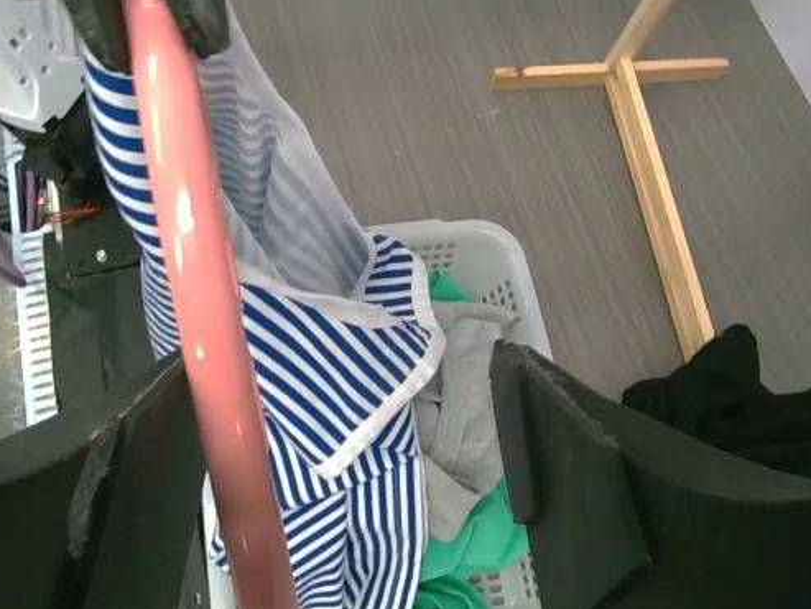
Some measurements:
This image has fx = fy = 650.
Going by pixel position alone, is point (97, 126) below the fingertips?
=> no
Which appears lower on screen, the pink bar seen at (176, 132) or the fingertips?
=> the fingertips
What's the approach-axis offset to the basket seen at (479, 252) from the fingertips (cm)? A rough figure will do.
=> 28
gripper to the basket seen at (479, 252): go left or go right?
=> right
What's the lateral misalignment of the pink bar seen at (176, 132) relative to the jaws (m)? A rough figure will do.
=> left: 0.03
